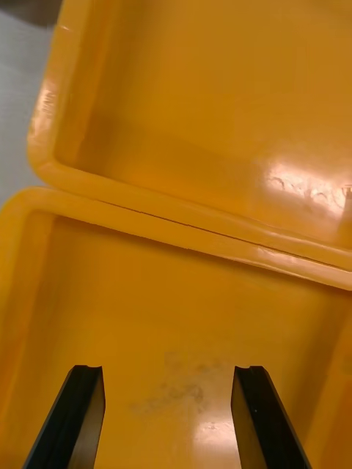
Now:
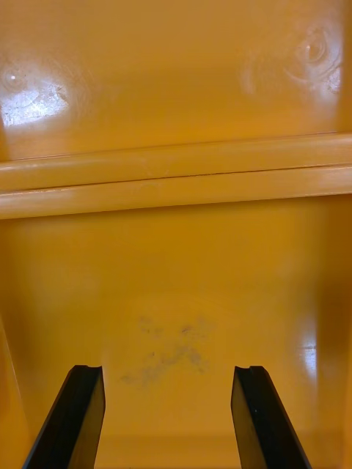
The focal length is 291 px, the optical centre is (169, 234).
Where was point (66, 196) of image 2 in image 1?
[195, 236]
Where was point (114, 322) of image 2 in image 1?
[141, 347]
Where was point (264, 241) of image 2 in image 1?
[283, 311]
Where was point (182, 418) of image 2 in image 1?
[165, 455]
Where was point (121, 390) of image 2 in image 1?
[119, 416]
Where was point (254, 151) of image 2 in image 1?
[329, 251]
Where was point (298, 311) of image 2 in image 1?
[288, 373]
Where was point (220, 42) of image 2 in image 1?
[300, 163]
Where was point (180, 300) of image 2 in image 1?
[205, 342]
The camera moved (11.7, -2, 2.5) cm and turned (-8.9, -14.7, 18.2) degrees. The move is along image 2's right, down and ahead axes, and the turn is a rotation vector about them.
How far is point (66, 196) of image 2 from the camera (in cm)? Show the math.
Same point in image 1: (195, 236)
Lens distortion: small
With the camera's turn undone = (195, 236) rotated by (8.9, 14.7, -18.2) degrees = (265, 168)
Disparity in x = 265 - 66 = 199 px
Pixels from centre = 265 - 169 = 96 px
Depth = (focal length * move right - pixels from centre * move ahead) / disparity = (291 * 11.7 - 96 * 2.5) / 199 = (3404.7 - 240) / 199 = 3164.7 / 199 = 15.9 cm
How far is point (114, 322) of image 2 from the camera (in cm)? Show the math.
Same point in image 1: (141, 347)
Lens distortion: small
With the camera's turn undone = (141, 347) rotated by (8.9, 14.7, -18.2) degrees = (244, 291)
Disparity in x = 244 - 114 = 130 px
Pixels from centre = 244 - 169 = 75 px
Depth = (focal length * move right - pixels from centre * move ahead) / disparity = (291 * 11.7 - 75 * 2.5) / 130 = (3404.7 - 187.5) / 130 = 3217.2 / 130 = 24.7 cm
